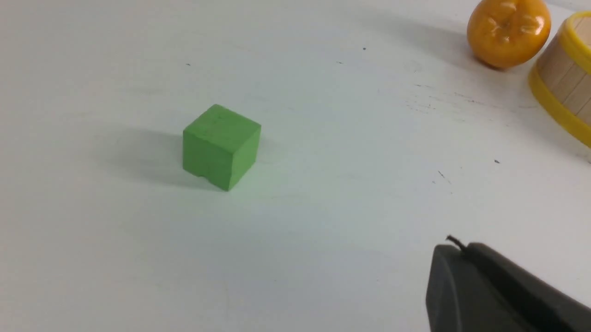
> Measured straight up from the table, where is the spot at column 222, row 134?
1.3 inches
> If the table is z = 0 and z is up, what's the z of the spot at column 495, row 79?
0.0 inches
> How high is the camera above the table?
7.9 inches
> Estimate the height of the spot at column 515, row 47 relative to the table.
1.4 inches
